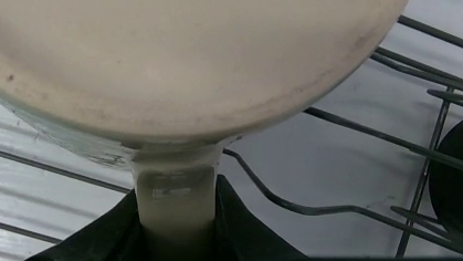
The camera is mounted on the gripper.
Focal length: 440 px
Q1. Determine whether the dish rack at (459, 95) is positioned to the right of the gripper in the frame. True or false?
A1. true

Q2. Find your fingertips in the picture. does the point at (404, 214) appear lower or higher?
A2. lower

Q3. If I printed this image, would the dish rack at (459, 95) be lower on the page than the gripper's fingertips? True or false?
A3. false

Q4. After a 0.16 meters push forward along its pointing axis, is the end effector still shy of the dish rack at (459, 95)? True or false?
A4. false

